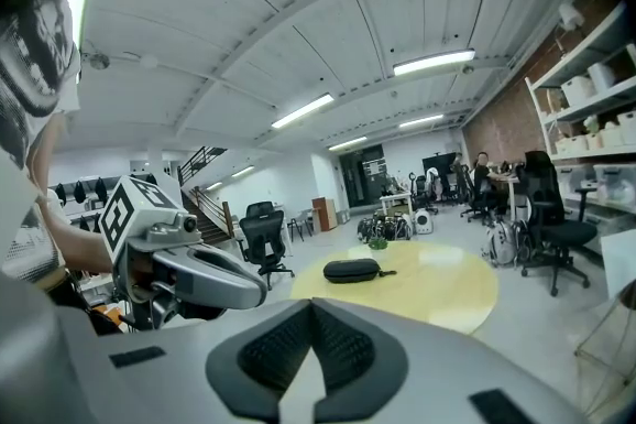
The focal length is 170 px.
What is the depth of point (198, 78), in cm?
154.5
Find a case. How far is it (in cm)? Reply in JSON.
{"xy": [353, 269], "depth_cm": 43.9}
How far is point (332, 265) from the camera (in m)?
0.471
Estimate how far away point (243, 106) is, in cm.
249.5
